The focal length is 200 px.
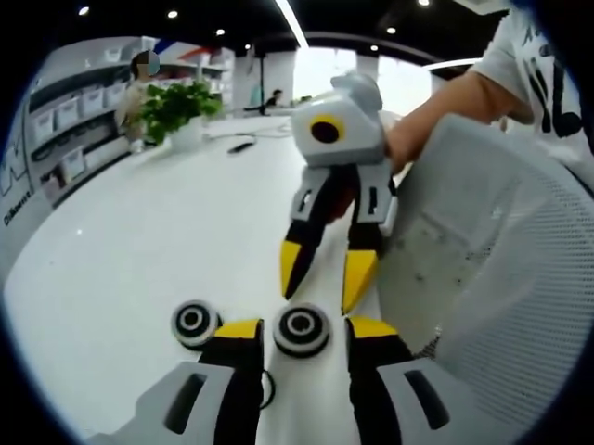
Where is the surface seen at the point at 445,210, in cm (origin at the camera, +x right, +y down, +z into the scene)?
(15.3, -1.8, 17.0)

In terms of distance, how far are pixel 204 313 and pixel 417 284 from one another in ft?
0.681

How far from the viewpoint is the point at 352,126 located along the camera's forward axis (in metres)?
0.134

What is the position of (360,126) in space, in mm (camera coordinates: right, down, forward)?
(45, -78, 133)

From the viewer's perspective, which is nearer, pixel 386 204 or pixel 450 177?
pixel 386 204

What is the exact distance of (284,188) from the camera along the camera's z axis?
0.346 metres

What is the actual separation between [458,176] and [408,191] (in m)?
0.072

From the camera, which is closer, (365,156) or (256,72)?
(365,156)

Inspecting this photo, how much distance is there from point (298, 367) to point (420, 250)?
0.567ft

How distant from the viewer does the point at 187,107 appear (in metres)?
0.515

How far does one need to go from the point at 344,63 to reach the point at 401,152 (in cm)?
525.2

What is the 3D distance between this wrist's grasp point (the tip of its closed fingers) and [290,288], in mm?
47

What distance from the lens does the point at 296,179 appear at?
0.382 meters

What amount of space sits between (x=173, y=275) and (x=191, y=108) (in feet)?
2.122

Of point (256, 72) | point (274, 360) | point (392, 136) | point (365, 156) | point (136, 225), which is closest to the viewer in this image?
point (274, 360)

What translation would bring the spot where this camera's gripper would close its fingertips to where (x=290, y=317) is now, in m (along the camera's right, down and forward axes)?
(-0.012, 0.008, 0.021)

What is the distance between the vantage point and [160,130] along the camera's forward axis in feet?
1.699

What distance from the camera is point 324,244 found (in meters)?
0.233

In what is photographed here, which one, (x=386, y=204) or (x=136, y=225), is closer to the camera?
(x=386, y=204)

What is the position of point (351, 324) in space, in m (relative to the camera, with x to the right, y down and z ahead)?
(0.025, 0.050, 0.091)

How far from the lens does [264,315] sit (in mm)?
155

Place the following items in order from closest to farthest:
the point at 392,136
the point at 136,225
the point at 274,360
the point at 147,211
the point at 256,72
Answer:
the point at 274,360 → the point at 392,136 → the point at 136,225 → the point at 147,211 → the point at 256,72

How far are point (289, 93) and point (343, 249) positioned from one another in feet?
15.625

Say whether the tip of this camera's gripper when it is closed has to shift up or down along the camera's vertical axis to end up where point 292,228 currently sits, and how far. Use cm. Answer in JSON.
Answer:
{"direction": "up", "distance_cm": 5.8}

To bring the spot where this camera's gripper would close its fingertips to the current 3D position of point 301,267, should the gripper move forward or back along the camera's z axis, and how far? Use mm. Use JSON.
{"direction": "forward", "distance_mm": 50}

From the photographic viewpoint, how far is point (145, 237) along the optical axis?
0.226 metres

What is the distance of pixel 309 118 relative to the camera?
137mm
